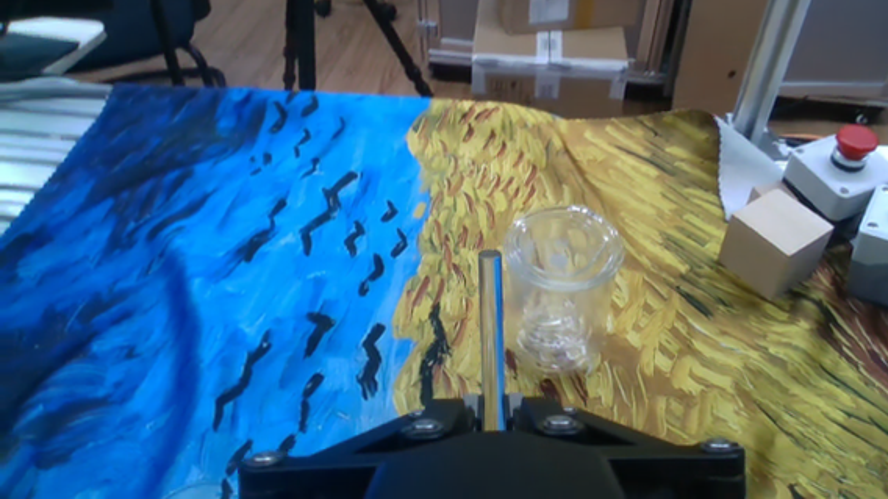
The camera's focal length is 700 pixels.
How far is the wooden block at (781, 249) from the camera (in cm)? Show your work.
True size ≈ 8.7 cm
Endpoints: (733, 215), (812, 271)
Size in pixels = √((812 - 733)² + (271 - 215)²) = 97 px
Depth = focal length · true size / size in pixels = 700 · 8.7 / 97 = 62.8 cm
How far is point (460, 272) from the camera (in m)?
0.616
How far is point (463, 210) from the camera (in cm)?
67.4
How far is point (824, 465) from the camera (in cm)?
49.7
